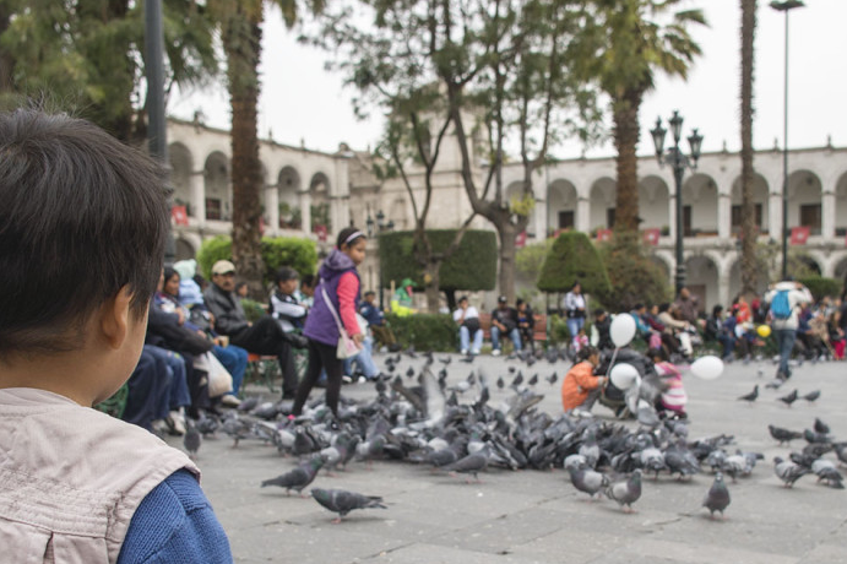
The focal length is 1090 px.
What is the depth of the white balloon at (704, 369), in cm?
976.6
